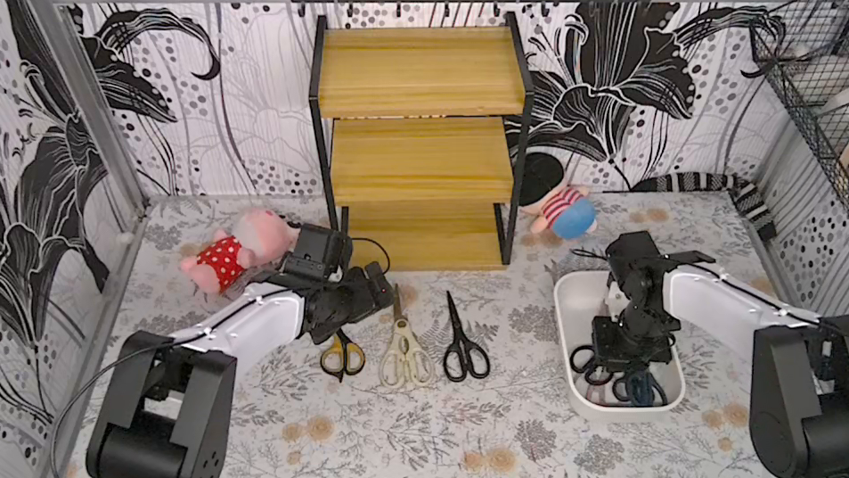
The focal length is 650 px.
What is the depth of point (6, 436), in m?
0.898
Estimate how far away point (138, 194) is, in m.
1.238
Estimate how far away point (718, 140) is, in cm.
118.4
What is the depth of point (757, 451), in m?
0.571
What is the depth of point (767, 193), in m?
1.233
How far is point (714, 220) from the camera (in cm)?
120.9
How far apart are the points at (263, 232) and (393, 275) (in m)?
0.231
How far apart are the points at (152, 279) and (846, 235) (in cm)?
114.3
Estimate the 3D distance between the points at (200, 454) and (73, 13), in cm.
77.7
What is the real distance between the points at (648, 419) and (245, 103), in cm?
82.1
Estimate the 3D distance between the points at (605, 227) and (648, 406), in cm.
37.4
